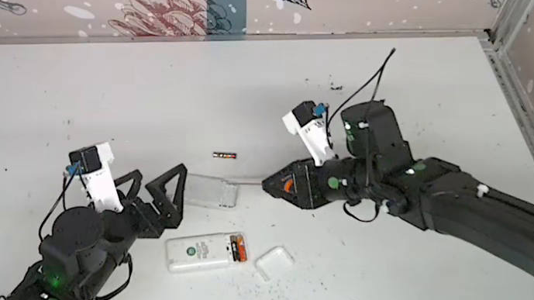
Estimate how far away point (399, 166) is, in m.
0.711
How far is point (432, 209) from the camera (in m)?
0.622
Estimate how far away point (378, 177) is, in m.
0.702
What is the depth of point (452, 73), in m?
1.177
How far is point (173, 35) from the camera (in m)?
1.272
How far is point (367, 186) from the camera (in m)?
0.697
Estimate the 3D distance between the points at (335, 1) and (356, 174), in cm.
56.7
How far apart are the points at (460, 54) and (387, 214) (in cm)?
67.9
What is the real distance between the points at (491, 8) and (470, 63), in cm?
14.1
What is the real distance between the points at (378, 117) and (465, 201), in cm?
14.7
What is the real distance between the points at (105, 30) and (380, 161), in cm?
75.0
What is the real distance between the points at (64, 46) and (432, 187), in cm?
85.1
